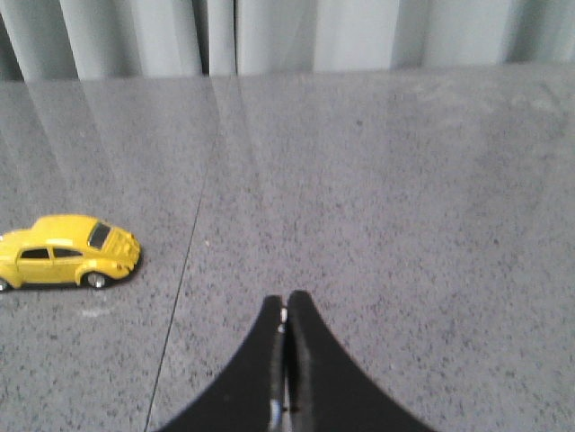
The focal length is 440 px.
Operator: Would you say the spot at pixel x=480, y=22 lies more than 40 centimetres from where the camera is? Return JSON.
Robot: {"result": true}
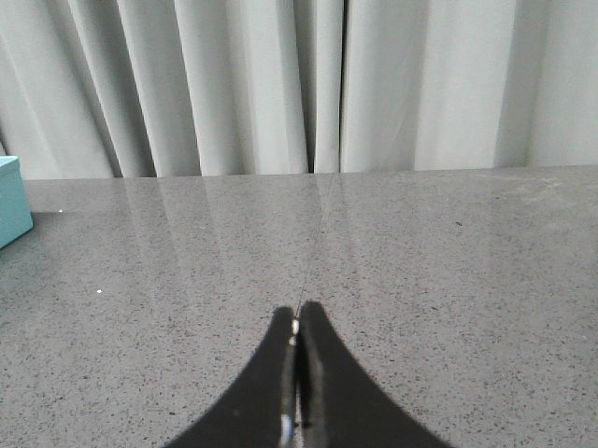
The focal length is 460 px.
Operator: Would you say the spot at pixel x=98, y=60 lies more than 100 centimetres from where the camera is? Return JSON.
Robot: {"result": false}
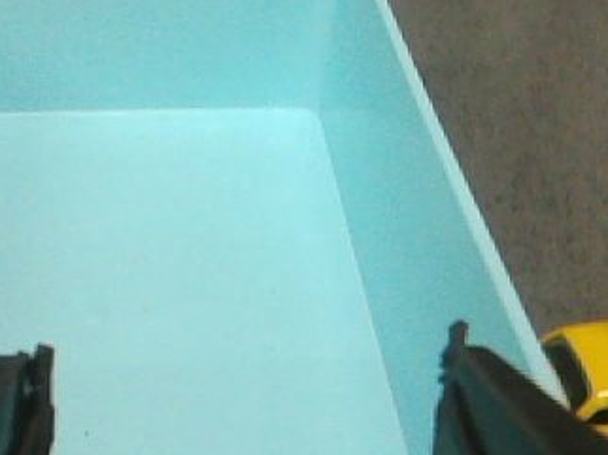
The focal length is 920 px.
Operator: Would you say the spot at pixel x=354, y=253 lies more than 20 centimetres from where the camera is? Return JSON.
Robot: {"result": true}
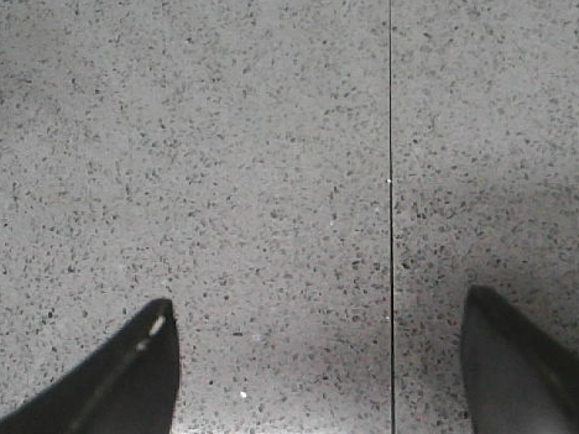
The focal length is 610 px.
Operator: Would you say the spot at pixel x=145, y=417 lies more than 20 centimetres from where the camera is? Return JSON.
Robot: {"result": false}
